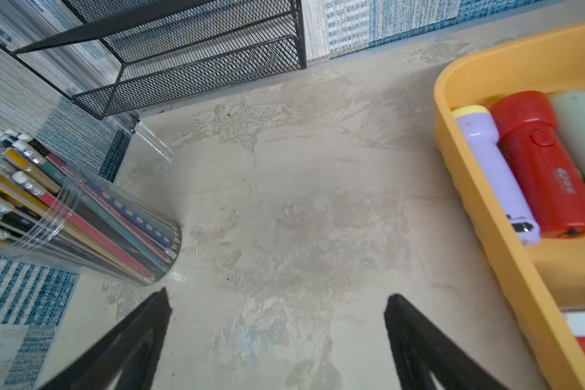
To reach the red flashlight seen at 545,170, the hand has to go right.
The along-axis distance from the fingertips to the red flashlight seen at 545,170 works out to 10.8cm.
